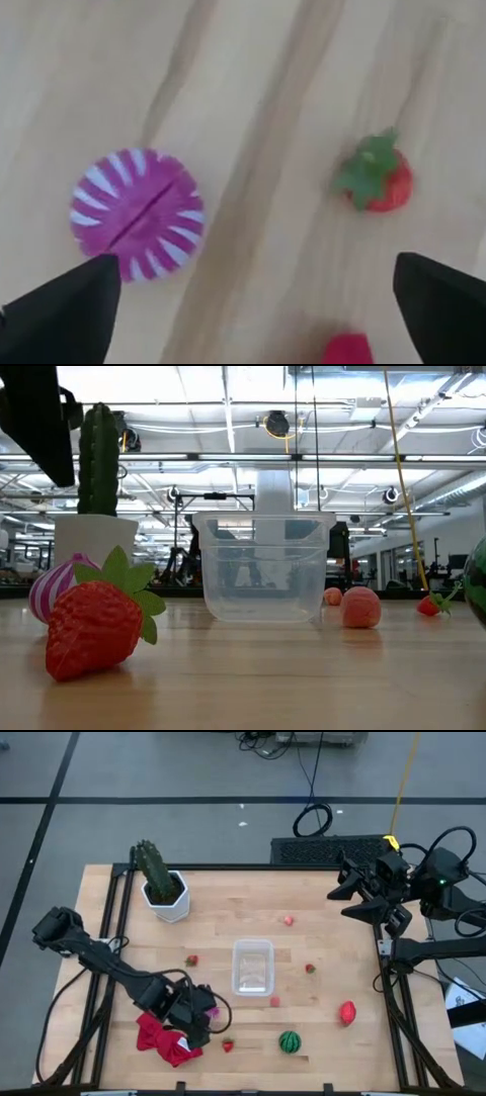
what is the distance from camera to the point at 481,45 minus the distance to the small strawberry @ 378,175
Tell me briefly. Looks like 0.048 m.
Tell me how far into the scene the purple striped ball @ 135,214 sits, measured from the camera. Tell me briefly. 0.172 m or so.
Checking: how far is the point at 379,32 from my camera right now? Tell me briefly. Roughly 0.235 m from the viewpoint.
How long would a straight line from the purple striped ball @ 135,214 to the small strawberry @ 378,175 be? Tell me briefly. About 0.108 m.
